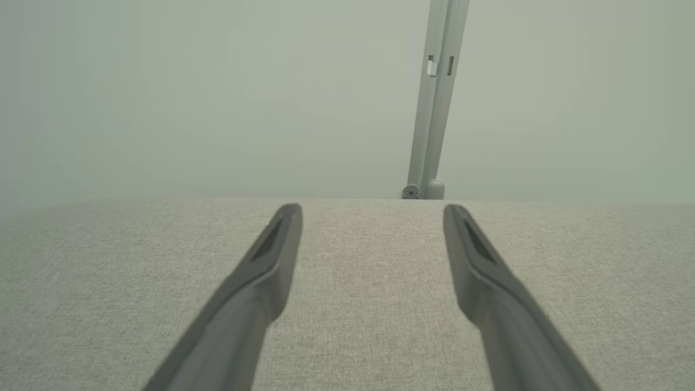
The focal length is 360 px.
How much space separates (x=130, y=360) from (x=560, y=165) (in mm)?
827

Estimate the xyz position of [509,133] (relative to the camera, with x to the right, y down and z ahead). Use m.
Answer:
(0.338, -0.131, 0.717)

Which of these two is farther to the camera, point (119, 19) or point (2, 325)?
point (119, 19)

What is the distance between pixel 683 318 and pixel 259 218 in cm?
38.6

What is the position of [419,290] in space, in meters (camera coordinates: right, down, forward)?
(0.059, 0.076, 0.282)

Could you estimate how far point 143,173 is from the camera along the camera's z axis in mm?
709

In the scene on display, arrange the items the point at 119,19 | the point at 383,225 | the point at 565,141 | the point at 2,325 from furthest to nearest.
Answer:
the point at 565,141 > the point at 119,19 > the point at 383,225 > the point at 2,325

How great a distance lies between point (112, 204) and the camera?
41.3cm

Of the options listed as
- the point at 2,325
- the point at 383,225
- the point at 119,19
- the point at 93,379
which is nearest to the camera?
the point at 93,379

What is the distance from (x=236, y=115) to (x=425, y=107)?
35.9 centimetres

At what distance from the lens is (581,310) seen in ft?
0.872

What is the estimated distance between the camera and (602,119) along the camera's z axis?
70.8 cm

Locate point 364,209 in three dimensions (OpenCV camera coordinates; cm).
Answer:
(2.0, 1.5, 41.0)

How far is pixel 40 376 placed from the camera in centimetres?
21.4

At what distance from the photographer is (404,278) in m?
0.294

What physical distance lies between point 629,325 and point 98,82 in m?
0.806

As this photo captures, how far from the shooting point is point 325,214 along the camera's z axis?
15.52 inches

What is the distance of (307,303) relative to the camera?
10.52 inches

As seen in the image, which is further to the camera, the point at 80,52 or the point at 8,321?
the point at 80,52

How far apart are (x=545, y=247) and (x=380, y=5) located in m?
0.469

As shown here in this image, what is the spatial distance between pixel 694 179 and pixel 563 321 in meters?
0.870

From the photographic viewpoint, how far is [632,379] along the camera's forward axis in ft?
0.705

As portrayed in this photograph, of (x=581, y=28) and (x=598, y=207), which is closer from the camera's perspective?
(x=598, y=207)
